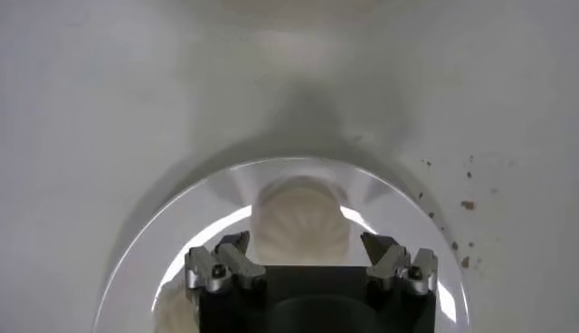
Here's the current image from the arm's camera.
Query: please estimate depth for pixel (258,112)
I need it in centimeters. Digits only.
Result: 26.7
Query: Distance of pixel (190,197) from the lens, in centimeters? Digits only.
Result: 23.5
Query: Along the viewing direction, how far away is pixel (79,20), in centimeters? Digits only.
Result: 24.7
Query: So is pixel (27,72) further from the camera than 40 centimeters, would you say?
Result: No.
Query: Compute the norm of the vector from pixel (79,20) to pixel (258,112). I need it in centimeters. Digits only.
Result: 16.8
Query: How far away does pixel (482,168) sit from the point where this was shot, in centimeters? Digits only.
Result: 29.5
